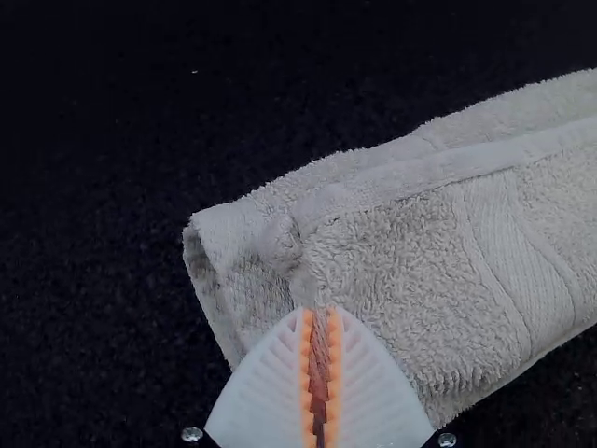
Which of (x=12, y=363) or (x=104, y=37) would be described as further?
(x=104, y=37)

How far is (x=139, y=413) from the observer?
14.5cm

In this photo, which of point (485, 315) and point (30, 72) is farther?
point (30, 72)

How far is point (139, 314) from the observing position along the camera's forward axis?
160 mm

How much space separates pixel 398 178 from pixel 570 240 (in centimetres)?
5.7

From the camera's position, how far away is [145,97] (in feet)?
0.667

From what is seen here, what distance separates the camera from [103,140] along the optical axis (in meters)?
0.192

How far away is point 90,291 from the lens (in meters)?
0.162

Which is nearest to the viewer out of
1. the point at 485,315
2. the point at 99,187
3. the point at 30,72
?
the point at 485,315

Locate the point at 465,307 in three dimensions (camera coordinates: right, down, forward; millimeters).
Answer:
(37, 19, 130)

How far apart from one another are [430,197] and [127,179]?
11.4 centimetres

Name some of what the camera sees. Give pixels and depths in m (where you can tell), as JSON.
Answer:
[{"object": "hem", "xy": [448, 169], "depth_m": 0.148}, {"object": "stripy woven band", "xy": [522, 257]}]

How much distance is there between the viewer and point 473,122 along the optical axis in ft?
0.567

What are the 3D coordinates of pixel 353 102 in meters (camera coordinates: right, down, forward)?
(0.011, -0.054, 0.208)

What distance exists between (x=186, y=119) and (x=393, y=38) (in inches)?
4.17

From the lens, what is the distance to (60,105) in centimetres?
20.0

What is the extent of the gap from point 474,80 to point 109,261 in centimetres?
17.5

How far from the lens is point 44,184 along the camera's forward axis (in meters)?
0.180
